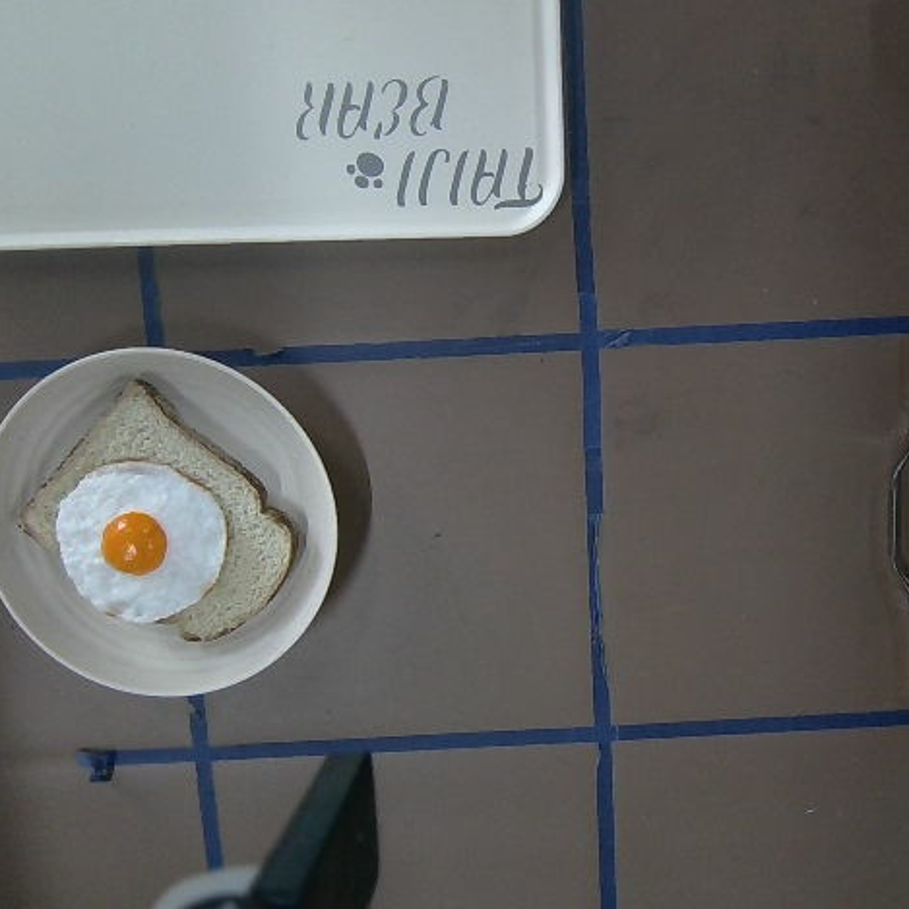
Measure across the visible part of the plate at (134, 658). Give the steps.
Actual size ~ 19.7 cm
Opposite edges: (156, 349), (156, 694)
Size in the image = 694 - 349 = 345 px
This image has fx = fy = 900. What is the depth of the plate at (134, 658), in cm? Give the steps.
Depth = focal length * actual size / size in the image = 900 * 19.7 / 345 = 51.4 cm
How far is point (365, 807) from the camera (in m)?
0.139
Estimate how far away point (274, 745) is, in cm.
54.4
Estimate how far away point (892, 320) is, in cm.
51.1
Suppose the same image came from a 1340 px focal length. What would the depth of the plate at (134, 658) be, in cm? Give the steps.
Depth = focal length * actual size / size in the image = 1340 * 19.7 / 345 = 76.5 cm
